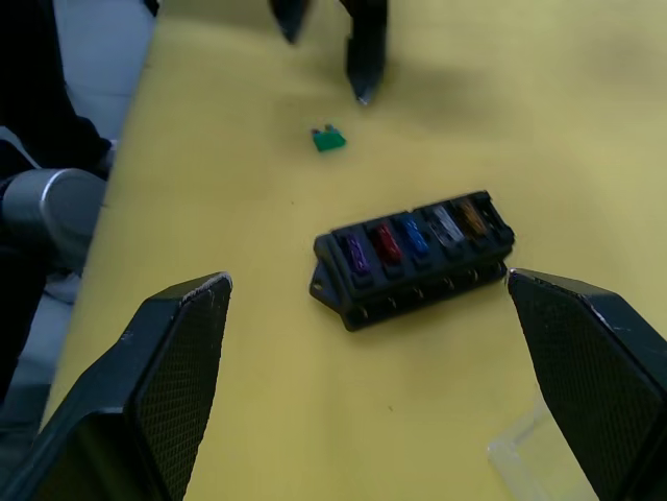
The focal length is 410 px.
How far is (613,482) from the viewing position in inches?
2.58

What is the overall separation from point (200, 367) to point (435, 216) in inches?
5.65

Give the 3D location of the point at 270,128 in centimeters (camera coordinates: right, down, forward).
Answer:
(-3.9, -7.4, 24.9)

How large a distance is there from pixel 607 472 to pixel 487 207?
0.153m

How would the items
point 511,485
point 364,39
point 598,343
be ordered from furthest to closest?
1. point 364,39
2. point 511,485
3. point 598,343

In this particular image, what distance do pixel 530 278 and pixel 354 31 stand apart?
23.5 cm

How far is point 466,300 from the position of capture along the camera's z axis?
0.212 metres

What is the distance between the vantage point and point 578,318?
7.3 centimetres

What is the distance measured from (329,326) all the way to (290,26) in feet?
0.567

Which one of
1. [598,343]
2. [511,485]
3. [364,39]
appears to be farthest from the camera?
[364,39]

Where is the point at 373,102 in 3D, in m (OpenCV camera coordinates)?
(0.027, -0.098, 0.269)

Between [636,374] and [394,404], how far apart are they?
133 mm

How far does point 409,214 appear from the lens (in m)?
0.195

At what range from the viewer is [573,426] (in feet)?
0.249

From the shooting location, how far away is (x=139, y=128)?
0.242m

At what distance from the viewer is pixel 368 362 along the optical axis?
0.623ft

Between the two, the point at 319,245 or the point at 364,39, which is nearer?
the point at 319,245

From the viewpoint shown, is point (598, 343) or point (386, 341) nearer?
point (598, 343)

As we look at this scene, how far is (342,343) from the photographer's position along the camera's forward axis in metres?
0.193

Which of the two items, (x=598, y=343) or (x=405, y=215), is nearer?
(x=598, y=343)

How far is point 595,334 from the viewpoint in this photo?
0.224ft

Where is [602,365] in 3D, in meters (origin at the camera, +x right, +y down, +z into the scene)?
(0.046, 0.020, 0.067)
